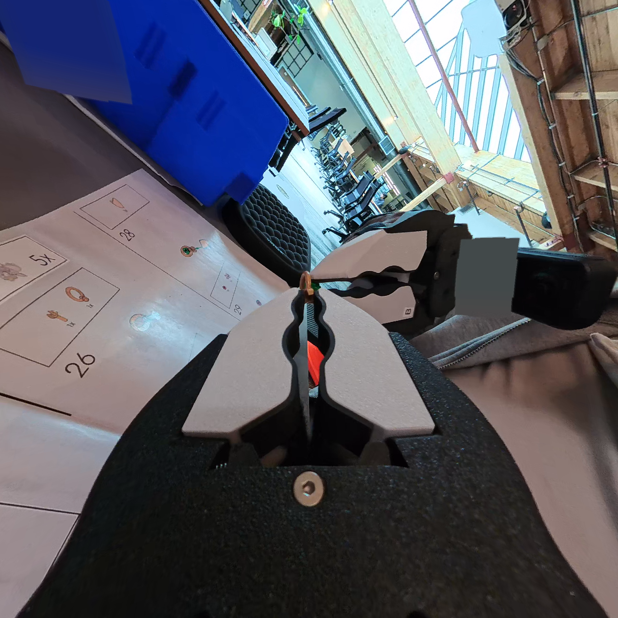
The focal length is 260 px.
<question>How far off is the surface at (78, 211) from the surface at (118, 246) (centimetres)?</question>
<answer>~2.6 centimetres</answer>
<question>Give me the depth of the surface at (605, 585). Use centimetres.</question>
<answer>Approximately 16.0 centimetres.</answer>
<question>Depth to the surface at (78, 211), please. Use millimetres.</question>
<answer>Roughly 146 millimetres.</answer>
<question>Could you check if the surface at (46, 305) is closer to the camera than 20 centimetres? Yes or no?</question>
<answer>yes</answer>
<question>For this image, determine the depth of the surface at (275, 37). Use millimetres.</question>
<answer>Roughly 4839 millimetres from the viewpoint.</answer>
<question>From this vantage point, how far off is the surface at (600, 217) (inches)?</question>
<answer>Its depth is about 151.6 inches.</answer>
